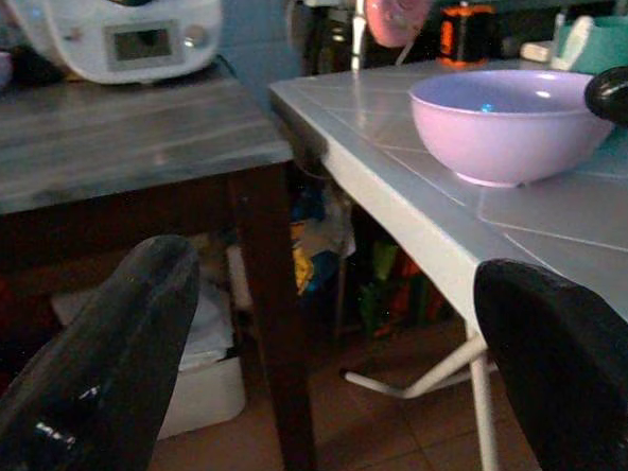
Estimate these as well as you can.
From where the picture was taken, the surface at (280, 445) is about 29.0 in away.
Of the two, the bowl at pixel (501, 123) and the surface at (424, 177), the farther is the surface at (424, 177).
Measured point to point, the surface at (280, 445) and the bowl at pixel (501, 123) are 26.2 in apart.
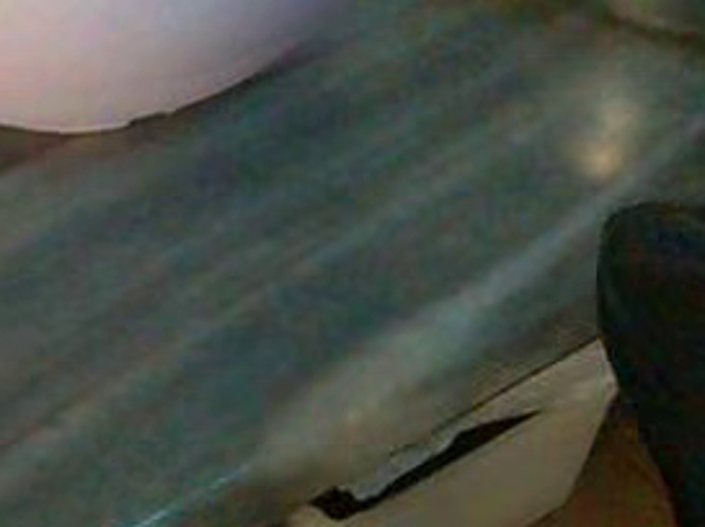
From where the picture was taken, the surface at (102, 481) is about 5.8 in away.
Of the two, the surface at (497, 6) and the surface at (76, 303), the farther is the surface at (497, 6).
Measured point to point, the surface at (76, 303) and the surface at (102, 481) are 1.4 in apart.
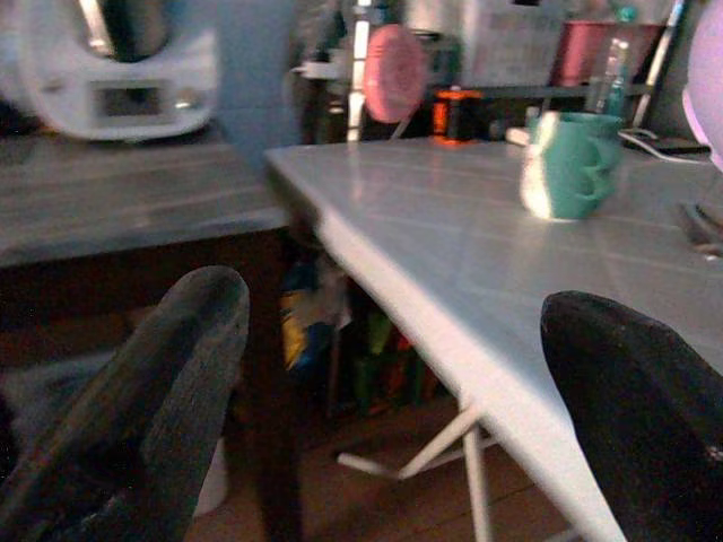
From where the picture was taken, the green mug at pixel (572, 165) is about 15.6 in away.
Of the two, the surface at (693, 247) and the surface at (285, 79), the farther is the surface at (285, 79).
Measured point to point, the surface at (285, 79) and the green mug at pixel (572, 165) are 33.1 in apart.
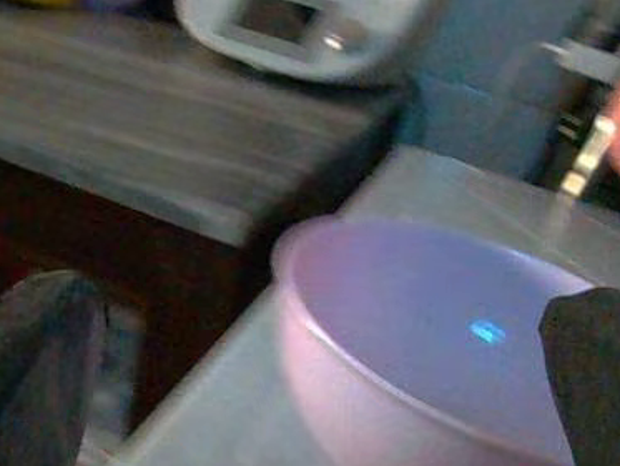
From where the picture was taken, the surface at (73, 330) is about 3.3 in away.
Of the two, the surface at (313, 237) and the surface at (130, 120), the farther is the surface at (130, 120).
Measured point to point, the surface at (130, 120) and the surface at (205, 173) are 4.0 in apart.
